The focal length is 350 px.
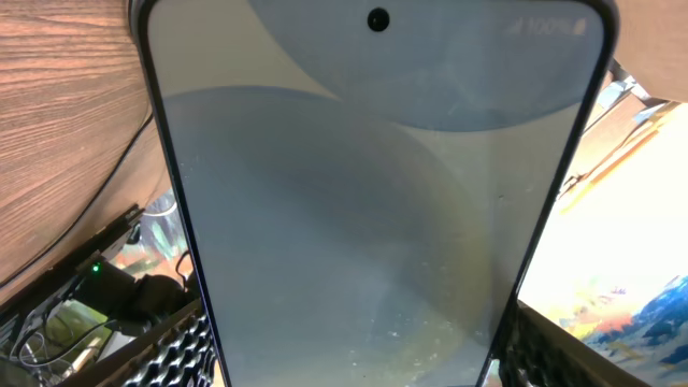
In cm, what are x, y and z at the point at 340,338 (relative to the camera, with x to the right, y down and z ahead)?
(-0.1, 3.7, 8.9)

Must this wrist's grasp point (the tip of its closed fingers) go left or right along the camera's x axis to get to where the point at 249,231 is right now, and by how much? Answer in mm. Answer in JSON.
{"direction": "left", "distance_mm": 19}

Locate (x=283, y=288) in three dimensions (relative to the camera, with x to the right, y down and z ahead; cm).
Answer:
(-1.5, 2.2, 8.2)

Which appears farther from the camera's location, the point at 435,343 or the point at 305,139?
the point at 435,343

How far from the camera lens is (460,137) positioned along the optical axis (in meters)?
0.064

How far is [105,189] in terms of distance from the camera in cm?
45.5

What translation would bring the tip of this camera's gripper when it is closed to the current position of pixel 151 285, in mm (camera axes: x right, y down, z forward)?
(-278, 98, 403)

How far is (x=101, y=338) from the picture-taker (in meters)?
0.520

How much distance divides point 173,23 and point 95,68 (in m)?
0.290

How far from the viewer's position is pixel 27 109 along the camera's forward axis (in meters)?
0.241

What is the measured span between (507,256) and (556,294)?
1347mm

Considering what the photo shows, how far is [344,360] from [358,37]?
79 millimetres

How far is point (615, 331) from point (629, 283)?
0.224m

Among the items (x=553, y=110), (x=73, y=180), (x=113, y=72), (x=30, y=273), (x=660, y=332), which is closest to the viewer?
(x=553, y=110)

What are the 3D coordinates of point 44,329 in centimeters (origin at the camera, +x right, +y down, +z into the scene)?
(-39.2, 17.7, 45.2)

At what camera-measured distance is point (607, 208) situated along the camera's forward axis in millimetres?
1039

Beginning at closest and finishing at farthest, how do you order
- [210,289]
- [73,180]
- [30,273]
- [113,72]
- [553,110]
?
[553,110]
[210,289]
[113,72]
[73,180]
[30,273]

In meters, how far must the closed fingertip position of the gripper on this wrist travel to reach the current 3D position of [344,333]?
0.007

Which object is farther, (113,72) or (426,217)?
(113,72)

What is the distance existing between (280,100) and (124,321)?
1.770 feet

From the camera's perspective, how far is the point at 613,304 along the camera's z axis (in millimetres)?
1195

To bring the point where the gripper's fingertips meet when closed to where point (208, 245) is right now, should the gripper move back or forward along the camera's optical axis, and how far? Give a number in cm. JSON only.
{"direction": "back", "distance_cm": 1.8}

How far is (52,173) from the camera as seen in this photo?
12.53 inches

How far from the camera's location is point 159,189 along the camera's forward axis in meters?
0.705

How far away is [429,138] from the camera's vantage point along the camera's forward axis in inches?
2.54

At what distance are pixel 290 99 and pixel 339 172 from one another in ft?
0.054

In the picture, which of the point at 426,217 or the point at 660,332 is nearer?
the point at 426,217
